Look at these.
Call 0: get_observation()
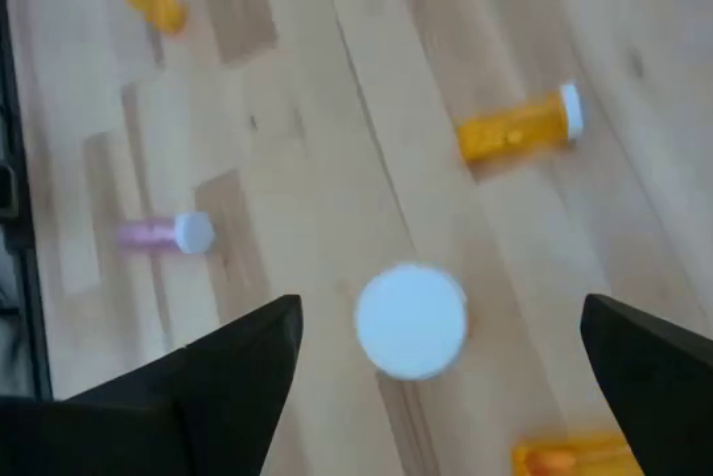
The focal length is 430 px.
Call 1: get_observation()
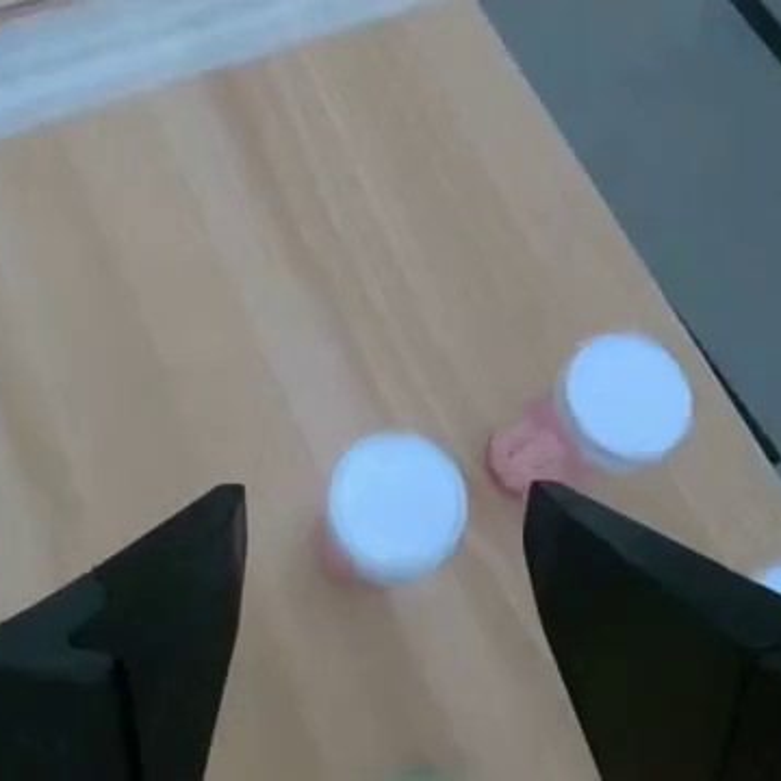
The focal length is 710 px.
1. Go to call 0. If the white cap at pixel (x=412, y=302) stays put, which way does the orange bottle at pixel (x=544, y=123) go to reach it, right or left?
left
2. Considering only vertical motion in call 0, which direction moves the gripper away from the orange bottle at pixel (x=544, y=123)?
down
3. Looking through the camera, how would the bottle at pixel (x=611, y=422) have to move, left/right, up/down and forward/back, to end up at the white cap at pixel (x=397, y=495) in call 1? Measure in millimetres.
43 mm left, 13 mm down and 9 mm back
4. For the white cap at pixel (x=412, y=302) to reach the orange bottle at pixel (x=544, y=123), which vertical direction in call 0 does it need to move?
up
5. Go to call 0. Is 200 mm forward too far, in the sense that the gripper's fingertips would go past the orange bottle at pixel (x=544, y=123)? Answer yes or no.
yes
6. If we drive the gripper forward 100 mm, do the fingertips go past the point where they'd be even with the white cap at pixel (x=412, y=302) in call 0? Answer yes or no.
yes
